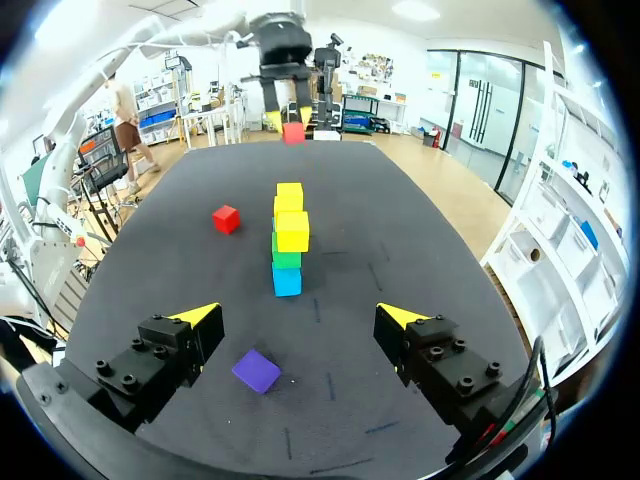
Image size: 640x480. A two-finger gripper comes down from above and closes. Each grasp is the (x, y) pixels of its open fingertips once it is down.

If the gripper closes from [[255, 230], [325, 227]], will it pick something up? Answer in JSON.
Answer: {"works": true}

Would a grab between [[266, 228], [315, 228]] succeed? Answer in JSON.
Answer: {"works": true}

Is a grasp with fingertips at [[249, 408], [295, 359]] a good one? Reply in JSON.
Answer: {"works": true}

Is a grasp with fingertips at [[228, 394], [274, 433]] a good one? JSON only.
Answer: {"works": false, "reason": "misses"}

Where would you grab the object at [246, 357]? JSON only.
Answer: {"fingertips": [[238, 358], [284, 392]]}

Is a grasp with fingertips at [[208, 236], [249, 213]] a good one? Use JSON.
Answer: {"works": true}

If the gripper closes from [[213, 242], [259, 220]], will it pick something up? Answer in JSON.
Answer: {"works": false, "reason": "slips"}

